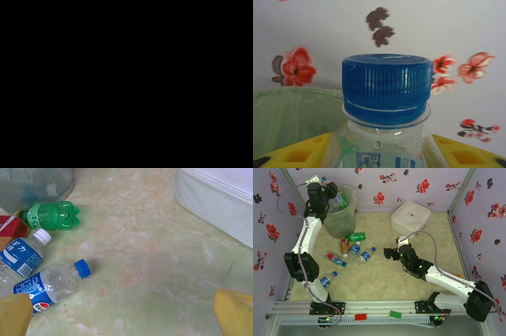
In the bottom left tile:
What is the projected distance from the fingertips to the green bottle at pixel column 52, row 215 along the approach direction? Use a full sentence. The approach-axis offset between the TCP and the green bottle at pixel column 52, row 215 is 10.8 inches.
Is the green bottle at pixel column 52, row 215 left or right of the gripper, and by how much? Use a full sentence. Taken left-right from the claw, the green bottle at pixel column 52, row 215 is located 5.3 inches left.
